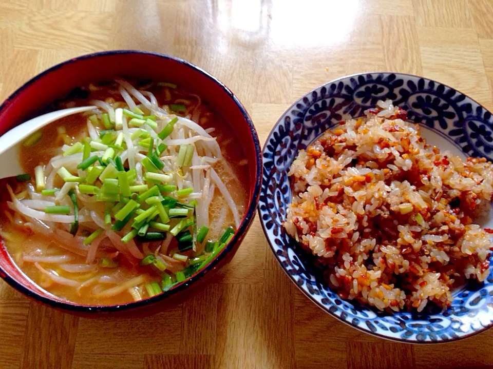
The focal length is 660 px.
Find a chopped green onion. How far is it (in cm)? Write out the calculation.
Position in the image: (75, 212)
Opposite edges: (73, 188), (75, 234)
Size in the image = sqrt((75 - 73)^2 + (234 - 188)^2) = 46 px
Real size ≈ 3.2 cm
Distance = focal length * real size / size in the image = 660 * 3.2 / 46 = 45.9 cm
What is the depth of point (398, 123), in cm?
51.9
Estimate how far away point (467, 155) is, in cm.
54.0
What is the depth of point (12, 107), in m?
0.462
